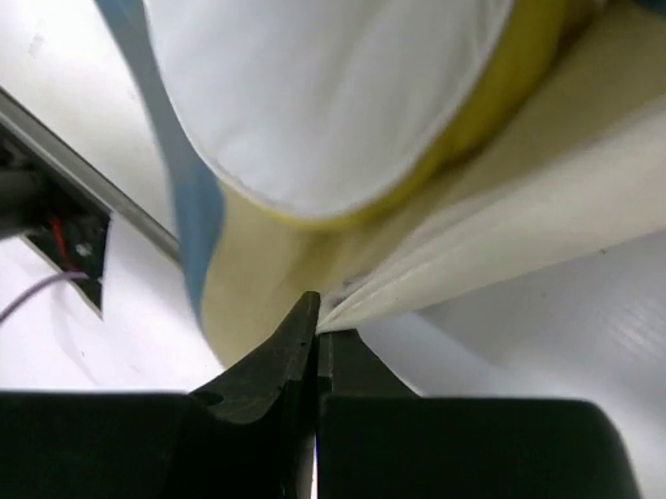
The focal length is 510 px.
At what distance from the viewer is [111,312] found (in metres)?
0.480

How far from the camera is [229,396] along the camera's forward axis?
0.244 ft

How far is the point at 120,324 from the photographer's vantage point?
18.80 inches

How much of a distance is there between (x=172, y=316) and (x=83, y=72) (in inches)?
8.06

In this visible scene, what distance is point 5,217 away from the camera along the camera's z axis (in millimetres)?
439

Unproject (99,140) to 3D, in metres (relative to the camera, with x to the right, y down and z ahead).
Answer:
(-0.188, -0.088, 0.412)

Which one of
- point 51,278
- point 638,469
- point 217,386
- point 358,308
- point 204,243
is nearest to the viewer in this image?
point 217,386

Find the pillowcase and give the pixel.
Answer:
[501,234]

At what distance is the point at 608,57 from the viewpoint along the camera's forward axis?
6.08 inches

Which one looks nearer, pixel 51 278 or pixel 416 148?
pixel 416 148

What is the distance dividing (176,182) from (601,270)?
11.04 inches

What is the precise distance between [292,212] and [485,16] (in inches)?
3.17

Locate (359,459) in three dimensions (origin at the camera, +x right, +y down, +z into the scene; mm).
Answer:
(2, 13, 31)

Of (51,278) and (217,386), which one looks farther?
(51,278)

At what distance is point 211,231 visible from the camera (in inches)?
13.63

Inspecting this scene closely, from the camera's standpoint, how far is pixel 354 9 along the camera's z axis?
0.141 meters

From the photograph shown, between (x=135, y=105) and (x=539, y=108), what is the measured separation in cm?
30.6

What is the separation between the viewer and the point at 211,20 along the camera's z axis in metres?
0.163
